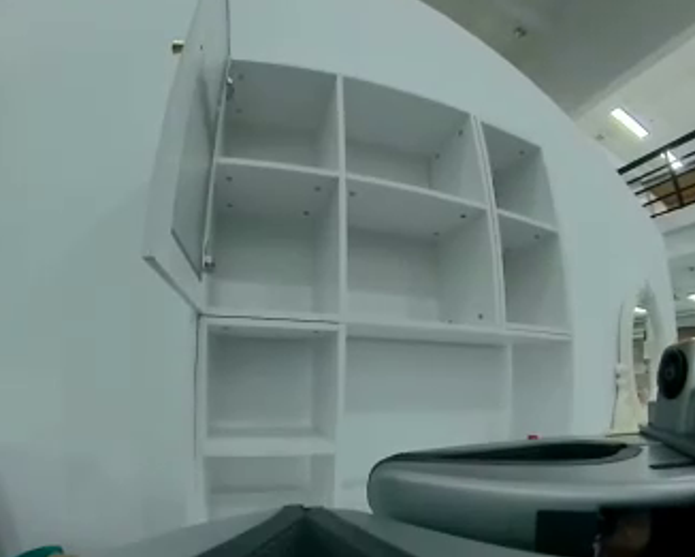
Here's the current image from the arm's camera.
Query: Is pixel [128, 135] less than 35 centimetres out from the lens?
Result: no
Query: Out of pixel [39, 432] and pixel [502, 383], which is closer in? Answer in a sentence.
Result: That would be pixel [39, 432].
Query: Who's farther from the camera here, pixel [20, 442] or pixel [470, 417]? Tell me briefly.
Result: Pixel [470, 417].
Query: What is the distance between the camera and pixel [13, 259]? Answer in a sentence.
Result: It's 62.3 centimetres away.
Query: What's the camera depth reading for pixel [47, 301]? Answer in a sentence.
Result: I'd estimate 63.0 centimetres.
